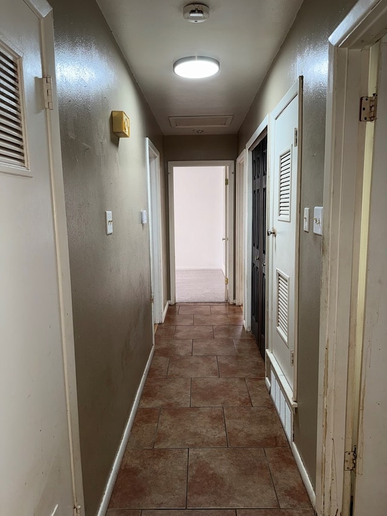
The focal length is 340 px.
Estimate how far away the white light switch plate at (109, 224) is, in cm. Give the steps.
Edge pixels: (108, 210), (109, 235)
Real size: about 12.7 cm
Size in the image = sqrt((109 - 108)^2 + (235 - 210)^2) = 25 px
Distance from the camera = focal length * real size / size in the image = 340 * 12.7 / 25 = 172.7 cm
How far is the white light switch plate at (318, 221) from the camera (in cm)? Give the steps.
Edge pixels: (318, 206), (317, 235)
Real size: about 12.7 cm
Size in the image = sqrt((318 - 317)^2 + (235 - 206)^2) = 29 px
Distance from the camera = focal length * real size / size in the image = 340 * 12.7 / 29 = 148.9 cm
